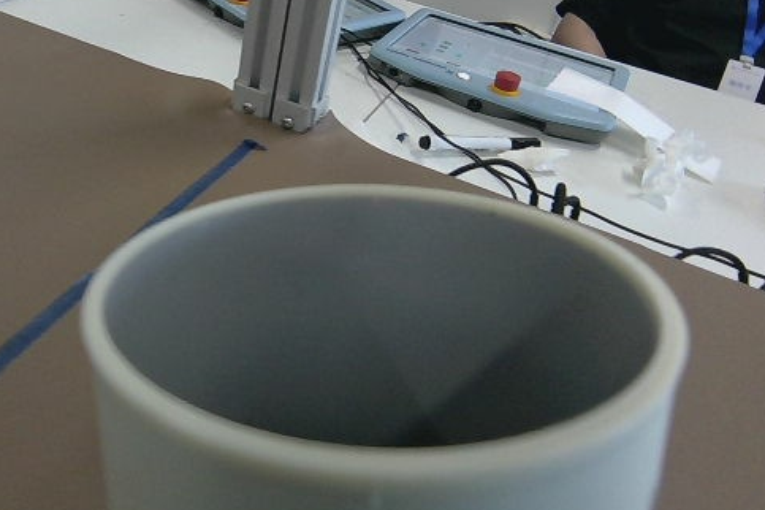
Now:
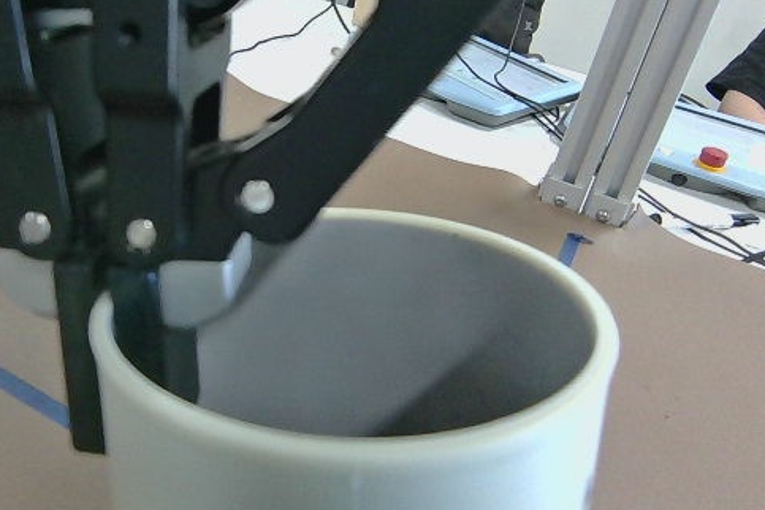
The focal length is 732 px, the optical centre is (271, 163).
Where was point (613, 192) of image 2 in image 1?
[295, 97]
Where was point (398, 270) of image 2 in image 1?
out of view
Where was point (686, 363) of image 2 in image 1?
hidden
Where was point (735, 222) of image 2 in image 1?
[513, 145]
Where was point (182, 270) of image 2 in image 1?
out of view
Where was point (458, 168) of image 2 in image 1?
[163, 79]
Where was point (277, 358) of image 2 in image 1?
out of view
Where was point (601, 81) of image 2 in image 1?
out of view
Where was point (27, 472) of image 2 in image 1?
out of view
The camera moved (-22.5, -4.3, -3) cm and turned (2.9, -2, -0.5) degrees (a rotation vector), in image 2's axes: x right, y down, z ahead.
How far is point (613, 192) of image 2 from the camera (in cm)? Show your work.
Match in image 1: (295, 97)
Lens distortion: small
With the camera's turn undone = (295, 97) rotated by (-2.9, 2, 0.5) degrees = (321, 134)
Disparity in x = 321 - 613 = -292 px
Pixels from centre = 321 - 271 = 50 px
Depth = (focal length * move right - pixels from centre * move ahead) / disparity = (732 * (-22.5) - 50 * (-3)) / (-292) = (-16470 - (-150)) / (-292) = -16320 / (-292) = 55.9 cm
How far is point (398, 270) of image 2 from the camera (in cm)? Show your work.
Match in image 1: out of view, so can't triangulate
Depth: about 16.5 cm
